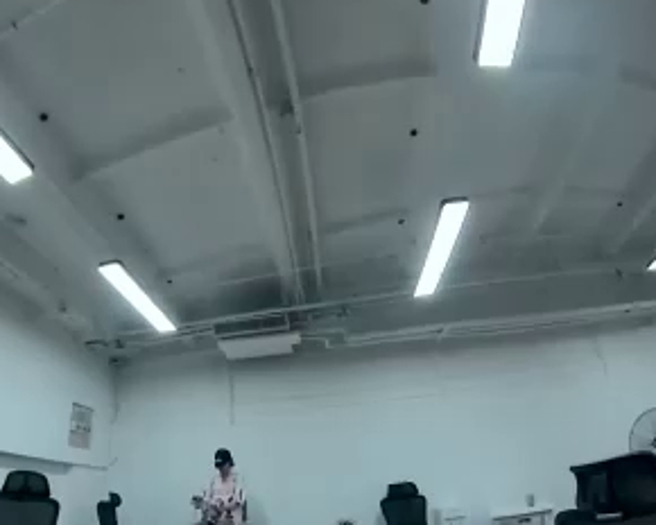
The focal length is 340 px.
The distance from the camera to the point at column 347, row 168 comes out to three hundred eight centimetres.
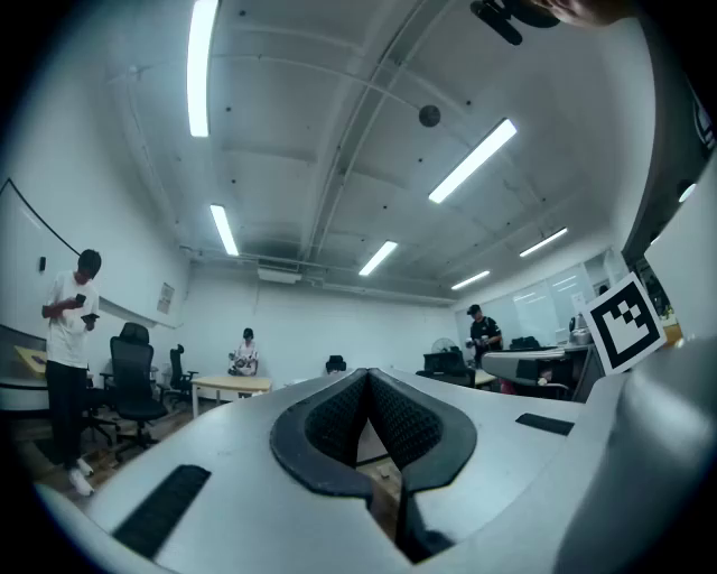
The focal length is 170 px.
The distance from the camera to the point at column 336, row 194 comes out to two hundred fifty-five centimetres.
